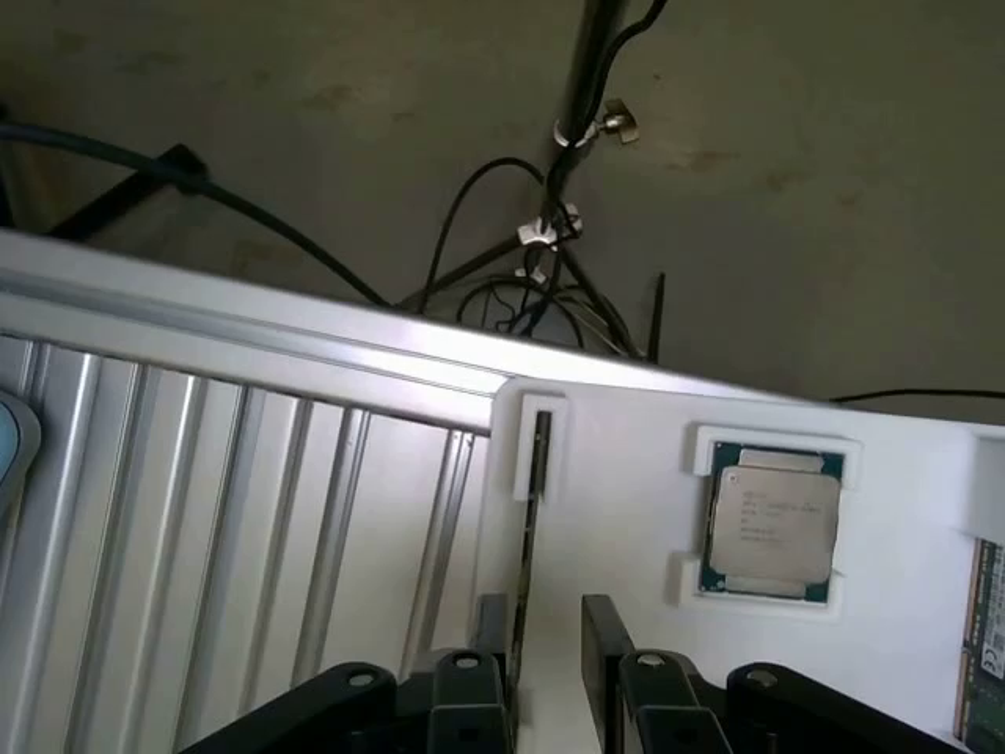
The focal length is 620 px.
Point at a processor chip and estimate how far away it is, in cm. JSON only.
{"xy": [773, 511], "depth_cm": 21.0}
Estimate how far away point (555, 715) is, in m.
0.222
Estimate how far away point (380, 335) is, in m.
0.230
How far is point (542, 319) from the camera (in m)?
1.049
